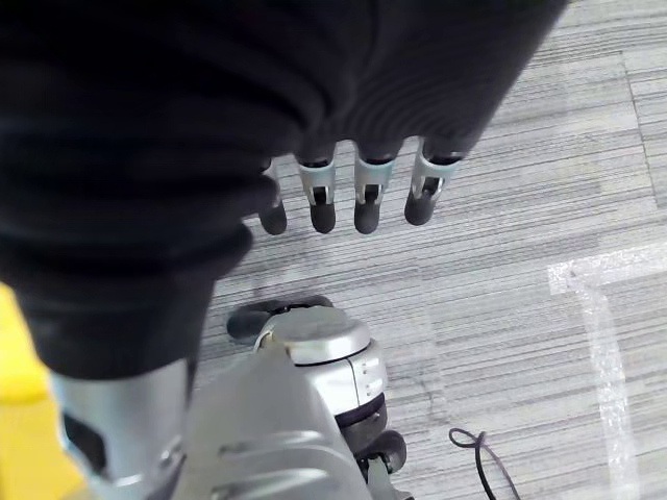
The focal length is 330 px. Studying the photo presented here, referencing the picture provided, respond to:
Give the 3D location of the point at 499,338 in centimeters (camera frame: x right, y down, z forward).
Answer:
(30.8, 12.3, 56.5)

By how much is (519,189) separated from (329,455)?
0.582 metres

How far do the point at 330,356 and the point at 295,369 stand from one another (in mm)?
47

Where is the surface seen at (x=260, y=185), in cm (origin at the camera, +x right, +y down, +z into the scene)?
(-1.2, -1.6, 6.7)

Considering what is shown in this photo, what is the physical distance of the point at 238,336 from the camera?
0.554 m

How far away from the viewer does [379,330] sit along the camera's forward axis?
1.847ft

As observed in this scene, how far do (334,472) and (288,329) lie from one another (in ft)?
0.522

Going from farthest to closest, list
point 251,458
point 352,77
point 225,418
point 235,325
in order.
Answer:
1. point 235,325
2. point 225,418
3. point 251,458
4. point 352,77

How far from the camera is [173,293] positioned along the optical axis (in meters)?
0.063

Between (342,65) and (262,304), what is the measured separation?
0.525m

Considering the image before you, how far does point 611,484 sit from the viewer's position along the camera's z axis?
0.567 metres

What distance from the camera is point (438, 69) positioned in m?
0.070

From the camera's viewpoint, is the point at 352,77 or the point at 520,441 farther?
the point at 520,441

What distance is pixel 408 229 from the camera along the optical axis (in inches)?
22.26

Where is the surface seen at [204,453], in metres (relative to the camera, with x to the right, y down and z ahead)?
(-0.045, 0.074, 0.131)

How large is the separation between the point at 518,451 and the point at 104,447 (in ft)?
2.250

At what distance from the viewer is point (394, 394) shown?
56.4 centimetres

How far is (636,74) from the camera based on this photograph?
55.6cm

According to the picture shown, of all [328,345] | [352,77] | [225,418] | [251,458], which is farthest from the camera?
[328,345]

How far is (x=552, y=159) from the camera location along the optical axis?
0.560m

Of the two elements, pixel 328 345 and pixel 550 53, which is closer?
pixel 328 345

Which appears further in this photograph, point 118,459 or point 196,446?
point 196,446

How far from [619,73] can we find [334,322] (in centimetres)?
68.4
